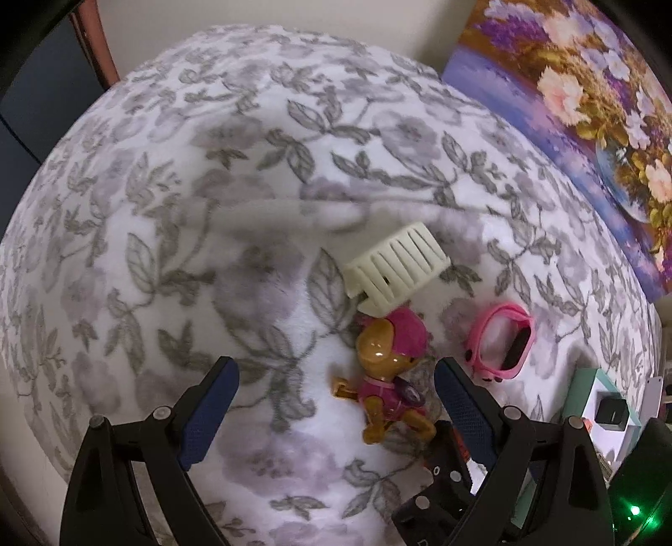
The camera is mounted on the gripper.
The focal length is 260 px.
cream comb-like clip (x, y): (397, 266)
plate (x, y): Not in view
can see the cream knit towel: False
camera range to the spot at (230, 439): 133 mm
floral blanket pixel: (209, 209)
